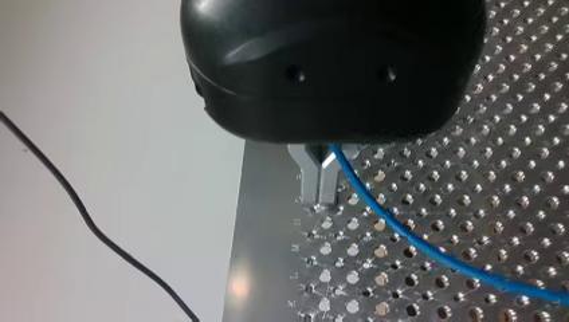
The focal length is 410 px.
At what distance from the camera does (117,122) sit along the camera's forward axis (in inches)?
15.24

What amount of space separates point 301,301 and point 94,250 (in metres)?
0.181

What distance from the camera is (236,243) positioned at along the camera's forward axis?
1.038 ft

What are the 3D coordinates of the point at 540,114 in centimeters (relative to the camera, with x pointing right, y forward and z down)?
(19.8, 32.2, -4.6)

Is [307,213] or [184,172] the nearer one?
[307,213]

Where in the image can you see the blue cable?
(430, 244)

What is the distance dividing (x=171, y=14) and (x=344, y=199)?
284mm

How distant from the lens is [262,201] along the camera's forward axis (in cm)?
32.8

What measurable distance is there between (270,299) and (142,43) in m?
0.297

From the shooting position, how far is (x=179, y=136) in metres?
0.369

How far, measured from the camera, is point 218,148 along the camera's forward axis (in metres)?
0.357

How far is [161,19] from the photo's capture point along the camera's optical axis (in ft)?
1.443

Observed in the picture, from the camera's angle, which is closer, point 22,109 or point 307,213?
point 307,213

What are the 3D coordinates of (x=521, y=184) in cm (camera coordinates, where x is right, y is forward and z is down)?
(17.1, 30.2, 0.8)

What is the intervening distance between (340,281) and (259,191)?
96mm

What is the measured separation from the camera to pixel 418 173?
31.7 centimetres

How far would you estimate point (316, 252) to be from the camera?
30.4 cm

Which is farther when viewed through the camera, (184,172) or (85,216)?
(184,172)
